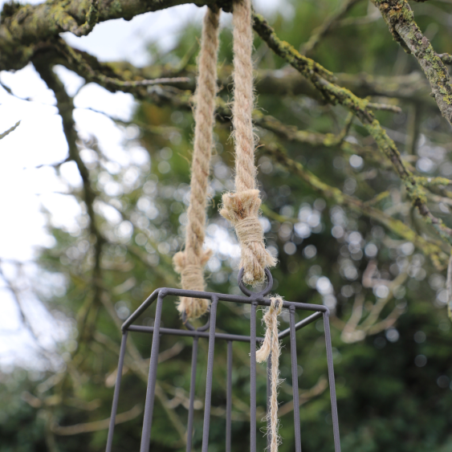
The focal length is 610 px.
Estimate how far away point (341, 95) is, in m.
0.867
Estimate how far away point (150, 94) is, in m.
1.107
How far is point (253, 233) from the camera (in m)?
0.701
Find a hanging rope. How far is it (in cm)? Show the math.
Pixel: (199, 172)
Opposite edges: (189, 316), (211, 10)
Span in the image = √((211 − 189)² + (316 − 10)²) = 307 px
Real span ≈ 42.0 cm
Depth = focal length × real span ÷ span in the image = 610 × 42.0 ÷ 307 = 83.5 cm
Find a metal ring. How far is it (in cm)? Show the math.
Pixel: (250, 292)
Opposite edges: (238, 283), (272, 285)
Span in the image = √((272 − 238)² + (285 − 283)²) = 34 px
Real span ≈ 3.8 cm
Depth = focal length × real span ÷ span in the image = 610 × 3.8 ÷ 34 = 68.2 cm
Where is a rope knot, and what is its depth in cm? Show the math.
Pixel: (248, 233)
Opposite edges: (238, 192), (260, 282)
Span in the image = √((260 − 238)² + (282 − 192)²) = 93 px
Real span ≈ 10.6 cm
Depth = focal length × real span ÷ span in the image = 610 × 10.6 ÷ 93 = 69.5 cm
